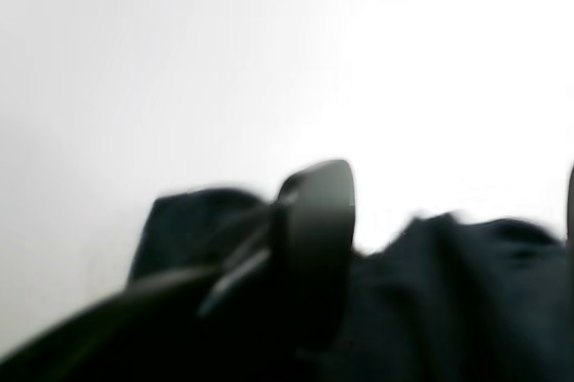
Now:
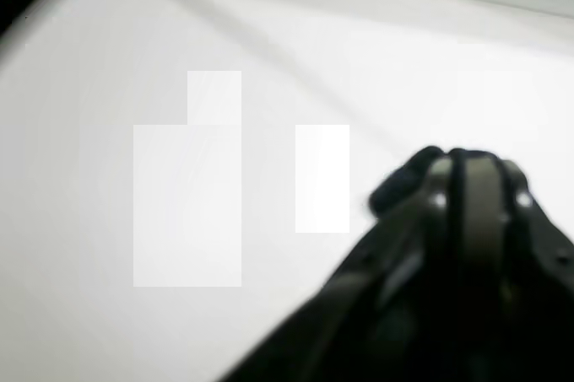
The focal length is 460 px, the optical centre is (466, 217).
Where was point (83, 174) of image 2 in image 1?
out of view
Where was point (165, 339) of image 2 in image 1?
[110, 68]
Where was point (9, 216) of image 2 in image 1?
out of view
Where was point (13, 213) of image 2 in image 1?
out of view
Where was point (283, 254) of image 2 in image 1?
[228, 17]
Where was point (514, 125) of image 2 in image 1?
out of view
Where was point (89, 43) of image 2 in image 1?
out of view
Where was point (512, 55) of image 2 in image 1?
out of view
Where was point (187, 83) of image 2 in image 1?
out of view
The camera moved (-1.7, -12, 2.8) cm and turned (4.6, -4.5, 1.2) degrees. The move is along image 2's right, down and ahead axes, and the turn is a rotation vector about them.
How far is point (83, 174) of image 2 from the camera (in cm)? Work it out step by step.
Same point in image 1: out of view, so can't triangulate
Depth ≈ 28.8 cm
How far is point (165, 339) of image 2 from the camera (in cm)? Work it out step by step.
Same point in image 1: (110, 68)
Lens distortion: small
With the camera's turn undone = (110, 68) rotated by (-4.6, 4.5, -1.2) degrees = (169, 121)
Shift in y = 121 − 339 = -218 px
Pixels from centre = 121 − 217 = -96 px
Depth = (focal length × move down − pixels from centre × move ahead) / shift = (460 × (-12) − (-96) × 2.8) / (-218) = (-5520 − (-268.8)) / (-218) = -5251.2 / (-218) = 24.1 cm
